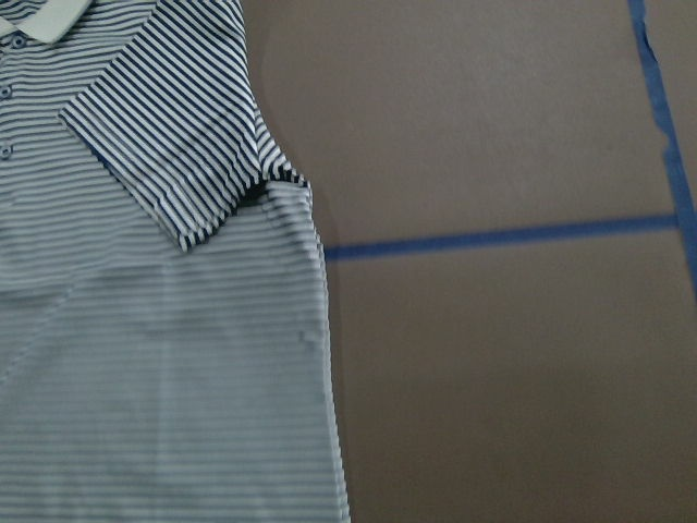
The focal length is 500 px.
What distance separates the spot at (543, 94) from the camera? Report lengths in inches. A rough figure will do. Digits only.

13

Depth of the spot at (325, 440) from the viewer? Report lengths in inches. A rough figure will do. Digits only.

11

depth from camera for the spot at (198, 108)
Report lengths in inches. A rough figure will do. Digits only.

14

So how far away from us is the spot at (240, 411) in this picture? Report lengths in inches. A rough figure will do. Digits only.

12

